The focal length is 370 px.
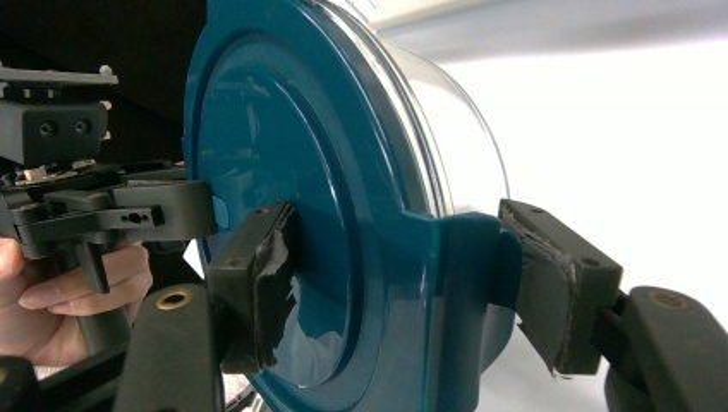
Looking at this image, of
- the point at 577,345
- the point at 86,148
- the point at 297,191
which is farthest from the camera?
the point at 86,148

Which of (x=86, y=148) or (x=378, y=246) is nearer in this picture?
(x=378, y=246)

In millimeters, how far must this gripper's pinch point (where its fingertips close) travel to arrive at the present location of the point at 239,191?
61

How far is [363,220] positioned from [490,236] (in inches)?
1.00

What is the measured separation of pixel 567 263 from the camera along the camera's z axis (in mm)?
68

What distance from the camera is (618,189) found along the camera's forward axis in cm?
16.2

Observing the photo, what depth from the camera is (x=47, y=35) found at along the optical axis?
2.970 feet

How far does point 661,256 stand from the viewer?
14.4 cm

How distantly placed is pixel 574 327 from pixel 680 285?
10.7 centimetres

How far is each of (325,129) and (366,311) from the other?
0.042 meters

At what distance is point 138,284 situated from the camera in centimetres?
23.3

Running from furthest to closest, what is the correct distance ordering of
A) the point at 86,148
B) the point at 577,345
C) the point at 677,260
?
the point at 86,148
the point at 677,260
the point at 577,345

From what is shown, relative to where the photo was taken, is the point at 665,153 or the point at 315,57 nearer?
the point at 315,57

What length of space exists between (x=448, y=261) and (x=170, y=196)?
125 millimetres

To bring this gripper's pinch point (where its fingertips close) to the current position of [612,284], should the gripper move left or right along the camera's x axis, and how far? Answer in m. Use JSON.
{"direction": "right", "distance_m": 0.035}

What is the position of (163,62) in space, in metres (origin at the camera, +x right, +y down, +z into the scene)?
(-0.563, -0.404, 1.048)

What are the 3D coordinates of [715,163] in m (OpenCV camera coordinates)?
(0.136, -0.016, 0.143)

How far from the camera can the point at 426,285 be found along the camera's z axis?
0.218 ft

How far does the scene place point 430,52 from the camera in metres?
0.282

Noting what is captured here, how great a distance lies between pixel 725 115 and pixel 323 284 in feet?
0.558

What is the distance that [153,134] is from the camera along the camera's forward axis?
110.6 centimetres

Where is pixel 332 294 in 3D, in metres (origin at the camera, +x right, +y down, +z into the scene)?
(-0.008, 0.021, 0.090)

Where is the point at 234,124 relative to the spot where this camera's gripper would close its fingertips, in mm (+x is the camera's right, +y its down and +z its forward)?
(-54, -35, 18)

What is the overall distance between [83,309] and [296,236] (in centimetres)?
19.2

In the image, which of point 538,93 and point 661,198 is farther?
point 538,93

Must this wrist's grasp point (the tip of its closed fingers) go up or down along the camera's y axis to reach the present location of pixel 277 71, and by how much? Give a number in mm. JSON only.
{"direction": "up", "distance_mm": 41}

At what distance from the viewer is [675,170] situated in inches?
5.93
